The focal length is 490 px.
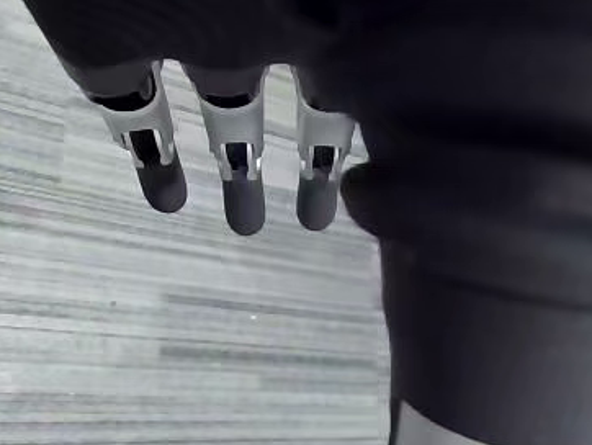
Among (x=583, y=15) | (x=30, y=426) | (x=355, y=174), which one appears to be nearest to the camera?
(x=583, y=15)

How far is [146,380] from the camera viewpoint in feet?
1.995

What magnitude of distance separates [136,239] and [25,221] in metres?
0.125

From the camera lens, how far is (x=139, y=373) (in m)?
0.607

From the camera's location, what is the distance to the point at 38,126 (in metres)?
0.678

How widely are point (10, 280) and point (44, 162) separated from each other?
0.511 feet

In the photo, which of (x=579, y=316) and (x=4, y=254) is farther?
(x=4, y=254)

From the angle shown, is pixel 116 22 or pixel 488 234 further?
pixel 116 22

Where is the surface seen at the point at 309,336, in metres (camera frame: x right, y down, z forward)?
(0.021, 0.169, 0.720)

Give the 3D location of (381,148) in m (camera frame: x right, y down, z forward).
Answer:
(0.011, -0.009, 0.063)

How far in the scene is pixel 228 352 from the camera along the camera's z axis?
0.663 metres

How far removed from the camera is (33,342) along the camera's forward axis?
0.585 meters

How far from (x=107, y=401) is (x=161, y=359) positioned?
0.077m

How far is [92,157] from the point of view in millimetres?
689

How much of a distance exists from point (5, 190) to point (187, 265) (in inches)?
8.86

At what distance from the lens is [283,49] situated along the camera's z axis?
0.250 feet

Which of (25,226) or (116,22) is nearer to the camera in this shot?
(116,22)

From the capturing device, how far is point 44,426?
1.828 feet

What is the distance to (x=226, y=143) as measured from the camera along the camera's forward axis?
16.5 cm

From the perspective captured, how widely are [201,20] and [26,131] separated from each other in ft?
2.225

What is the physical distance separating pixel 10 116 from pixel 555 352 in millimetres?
737

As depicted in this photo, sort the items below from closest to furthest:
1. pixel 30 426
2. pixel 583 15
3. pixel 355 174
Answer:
1. pixel 583 15
2. pixel 355 174
3. pixel 30 426

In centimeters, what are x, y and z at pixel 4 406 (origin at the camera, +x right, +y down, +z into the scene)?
(-32.0, 20.4, 55.2)
